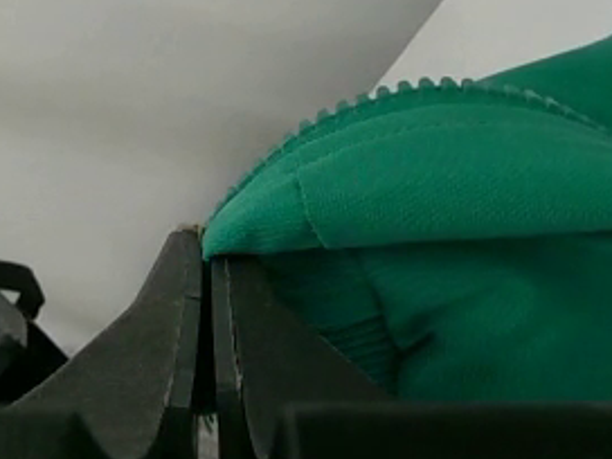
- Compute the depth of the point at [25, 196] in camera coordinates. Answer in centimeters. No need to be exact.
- About 90 centimeters.
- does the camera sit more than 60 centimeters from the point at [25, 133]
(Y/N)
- Y.
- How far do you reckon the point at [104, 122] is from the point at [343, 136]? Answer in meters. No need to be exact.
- Approximately 0.75 meters.
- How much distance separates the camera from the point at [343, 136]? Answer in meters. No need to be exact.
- It's 0.15 meters away.
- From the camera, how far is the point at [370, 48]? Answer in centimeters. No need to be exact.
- Estimated at 84 centimeters.
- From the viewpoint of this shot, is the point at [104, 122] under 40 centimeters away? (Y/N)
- N.
